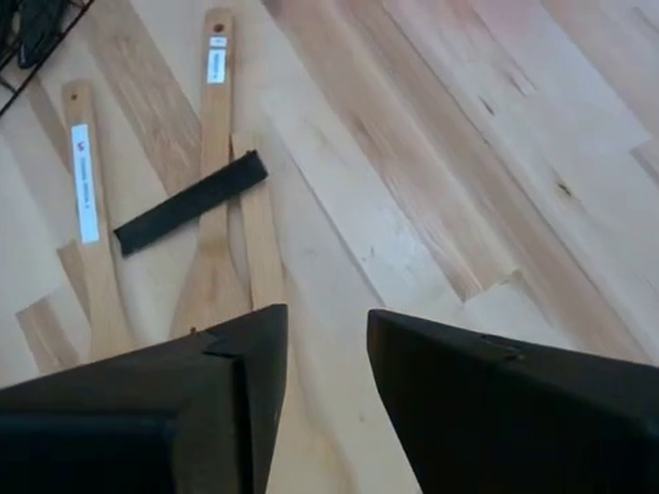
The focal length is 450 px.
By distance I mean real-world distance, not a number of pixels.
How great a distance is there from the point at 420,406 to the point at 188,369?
0.04m

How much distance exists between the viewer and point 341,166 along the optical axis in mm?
314

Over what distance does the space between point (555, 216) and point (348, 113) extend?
0.16 metres

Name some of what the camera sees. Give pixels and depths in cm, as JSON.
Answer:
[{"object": "black-handled knife", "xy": [190, 203], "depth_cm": 29.6}]

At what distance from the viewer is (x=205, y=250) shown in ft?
0.96

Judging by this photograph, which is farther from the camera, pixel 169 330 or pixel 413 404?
pixel 169 330

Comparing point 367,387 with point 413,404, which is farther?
point 367,387

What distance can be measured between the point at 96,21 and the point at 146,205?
0.16 meters

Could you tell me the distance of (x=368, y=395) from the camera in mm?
283

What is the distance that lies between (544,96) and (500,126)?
40 millimetres

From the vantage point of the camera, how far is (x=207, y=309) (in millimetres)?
287

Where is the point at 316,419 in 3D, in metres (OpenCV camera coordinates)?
(-0.009, 0.108, 0.279)

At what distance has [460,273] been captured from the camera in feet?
0.99

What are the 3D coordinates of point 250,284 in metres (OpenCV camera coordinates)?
(-0.053, 0.025, 0.293)

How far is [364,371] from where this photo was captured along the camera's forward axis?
286 mm

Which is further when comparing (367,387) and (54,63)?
(54,63)

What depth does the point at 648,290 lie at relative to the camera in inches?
11.87

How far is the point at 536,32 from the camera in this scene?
1.112 ft
